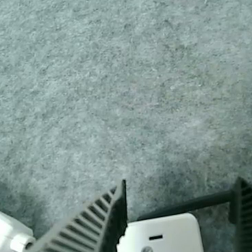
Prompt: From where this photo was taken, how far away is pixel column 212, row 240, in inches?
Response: Looks like 6.0 inches.

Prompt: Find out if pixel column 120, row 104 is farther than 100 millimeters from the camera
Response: yes

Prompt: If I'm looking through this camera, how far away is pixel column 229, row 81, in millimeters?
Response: Close to 191 millimeters.

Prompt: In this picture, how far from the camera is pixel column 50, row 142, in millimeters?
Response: Depth: 215 millimeters.

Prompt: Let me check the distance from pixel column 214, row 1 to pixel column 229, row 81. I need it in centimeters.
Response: Looks like 7.0 centimeters.

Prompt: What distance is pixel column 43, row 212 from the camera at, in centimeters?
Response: That's 19.3 centimeters.

